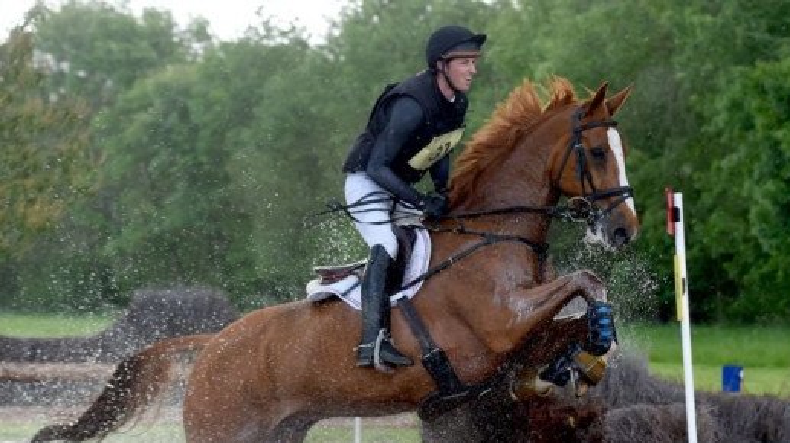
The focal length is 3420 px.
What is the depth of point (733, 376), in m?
19.859
